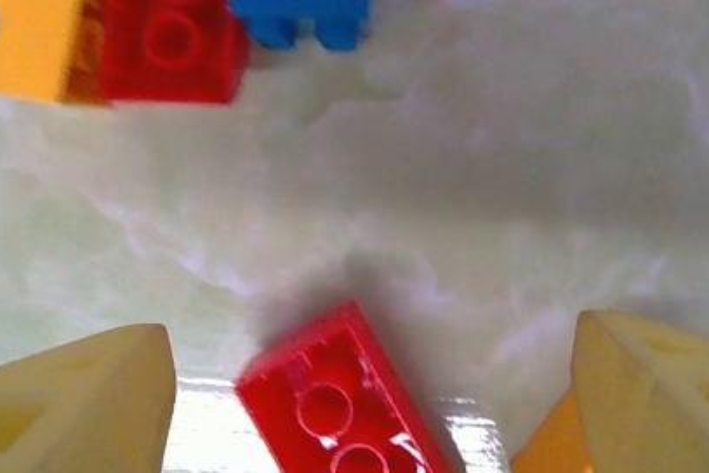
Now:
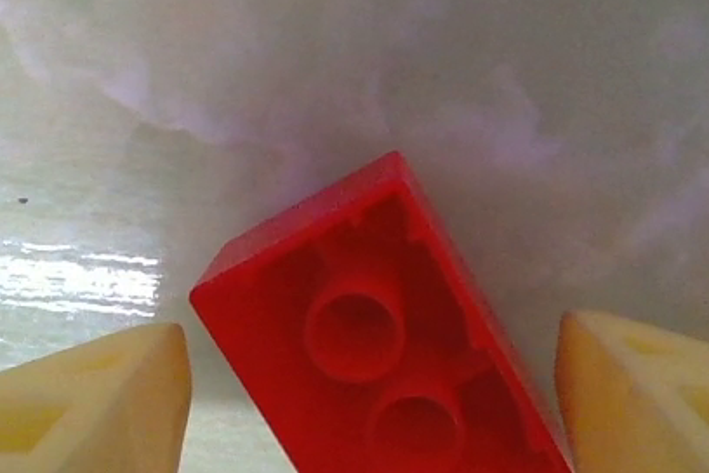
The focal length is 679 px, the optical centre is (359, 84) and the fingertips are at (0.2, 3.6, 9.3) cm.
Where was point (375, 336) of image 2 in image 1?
[337, 411]
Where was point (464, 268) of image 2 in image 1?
[391, 371]
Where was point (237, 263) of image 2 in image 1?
[260, 367]
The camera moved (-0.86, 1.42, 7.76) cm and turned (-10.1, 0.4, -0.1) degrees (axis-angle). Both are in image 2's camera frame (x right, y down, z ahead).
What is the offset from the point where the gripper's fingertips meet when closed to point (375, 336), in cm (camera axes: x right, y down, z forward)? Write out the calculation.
Same point in image 1: (337, 411)
Lens distortion: small
Without the rotation = (337, 411) rotated by (10.1, -0.4, 0.1) degrees = (333, 274)
Parallax in y = 274 - 336 = -62 px
Pixels from centre = 274 - 84 = 190 px
Depth = (focal length * move down - pixels from centre * move ahead) / parallax = (679 * 1.42 - 190 * 7.76) / (-62) = (964.18 - 1474.4) / (-62) = -510.22 / (-62) = 8.2 cm
Right of the camera = (x - centre x) * depth / focal length = (375 - 359) * 8.2 / 679 = 0.2 cm
Down from the camera = (y - centre y) * depth / focal length = (336 - 84) * 8.2 / 679 = 3.0 cm
Offset = (right, down, depth) - fingertips = (0.2, 3.0, 8.2) - (0.2, 3.6, 9.3) = (0.0, -0.6, -1.1) cm
Between the fingers? maybe
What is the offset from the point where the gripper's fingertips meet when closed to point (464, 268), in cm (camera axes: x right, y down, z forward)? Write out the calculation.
Same point in image 1: (391, 371)
Lens distortion: small
Without the rotation = (391, 371) rotated by (10.1, -0.4, 0.1) degrees = (384, 238)
Parallax in x = 384 - 464 = -80 px
Pixels from centre = 384 - 359 = 25 px
Depth = (focal length * move right - pixels from centre * move ahead) / parallax = (679 * (-0.86) - 25 * 7.76) / (-80) = (-583.94 - 194) / (-80) = -777.94 / (-80) = 9.7 cm
Right of the camera = (x - centre x) * depth / focal length = (464 - 359) * 9.7 / 679 = 1.5 cm
Down from the camera = (y - centre y) * depth / focal length = (268 - 84) * 9.7 / 679 = 2.6 cm
Offset = (right, down, depth) - fingertips = (1.5, 2.6, 9.7) - (0.2, 3.6, 9.3) = (1.3, -1.0, 0.4) cm
Between the fingers? maybe
